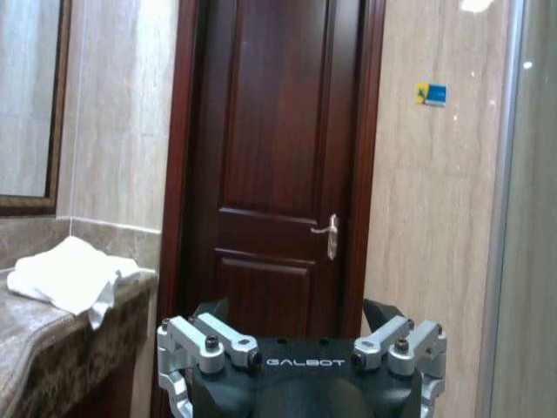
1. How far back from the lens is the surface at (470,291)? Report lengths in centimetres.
111.0 centimetres.
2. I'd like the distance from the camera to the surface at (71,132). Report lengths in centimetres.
110.3 centimetres.
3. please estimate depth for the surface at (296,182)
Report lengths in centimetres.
121.1 centimetres.
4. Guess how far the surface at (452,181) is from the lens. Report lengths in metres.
1.111 metres.
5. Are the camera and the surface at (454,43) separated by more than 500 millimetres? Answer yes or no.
Yes.
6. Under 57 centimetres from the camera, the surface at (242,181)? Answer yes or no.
No.
